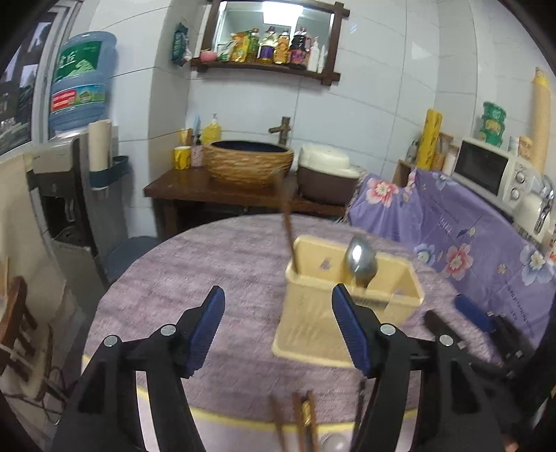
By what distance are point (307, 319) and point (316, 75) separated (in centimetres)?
109.3

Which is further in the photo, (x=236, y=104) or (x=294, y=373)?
(x=236, y=104)

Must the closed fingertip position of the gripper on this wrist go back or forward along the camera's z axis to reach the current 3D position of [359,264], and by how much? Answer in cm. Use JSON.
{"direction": "forward", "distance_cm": 9.0}

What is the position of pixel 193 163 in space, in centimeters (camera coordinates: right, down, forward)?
(-42.8, -35.0, 96.8)

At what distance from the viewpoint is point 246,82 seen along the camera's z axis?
0.899m

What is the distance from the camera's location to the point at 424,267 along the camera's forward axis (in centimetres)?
47.8

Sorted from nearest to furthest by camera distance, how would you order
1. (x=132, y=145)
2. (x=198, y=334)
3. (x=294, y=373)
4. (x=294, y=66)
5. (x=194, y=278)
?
(x=198, y=334) < (x=294, y=373) < (x=194, y=278) < (x=132, y=145) < (x=294, y=66)

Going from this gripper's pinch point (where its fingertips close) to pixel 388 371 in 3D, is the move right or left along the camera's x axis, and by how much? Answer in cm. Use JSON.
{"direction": "right", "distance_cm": 3.5}

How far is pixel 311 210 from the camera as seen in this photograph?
0.767m

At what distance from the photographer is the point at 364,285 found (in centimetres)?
22.7

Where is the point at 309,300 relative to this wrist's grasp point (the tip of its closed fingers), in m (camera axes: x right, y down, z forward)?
(0.029, 0.029, 0.062)

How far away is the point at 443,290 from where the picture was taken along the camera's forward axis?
40.4 cm

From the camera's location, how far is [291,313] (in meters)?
0.210

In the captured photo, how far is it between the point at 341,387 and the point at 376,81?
134.4 cm

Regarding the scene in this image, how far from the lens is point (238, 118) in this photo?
3.280ft

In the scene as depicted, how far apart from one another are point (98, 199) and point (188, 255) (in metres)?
0.542

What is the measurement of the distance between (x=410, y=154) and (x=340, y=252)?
123.0 centimetres

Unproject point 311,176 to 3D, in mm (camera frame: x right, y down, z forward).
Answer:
(115, -194, 711)

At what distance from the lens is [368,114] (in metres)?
1.000

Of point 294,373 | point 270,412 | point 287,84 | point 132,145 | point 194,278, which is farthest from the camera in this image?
point 287,84

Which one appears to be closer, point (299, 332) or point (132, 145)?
point (299, 332)

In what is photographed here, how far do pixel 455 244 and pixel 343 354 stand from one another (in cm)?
76.7

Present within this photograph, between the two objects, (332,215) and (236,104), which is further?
(236,104)

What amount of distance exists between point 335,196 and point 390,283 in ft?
1.805

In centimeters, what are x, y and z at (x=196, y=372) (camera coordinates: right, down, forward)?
(-10.5, 17.9, 21.7)

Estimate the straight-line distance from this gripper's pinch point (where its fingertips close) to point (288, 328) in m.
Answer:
0.121

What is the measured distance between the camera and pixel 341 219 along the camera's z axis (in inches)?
31.61
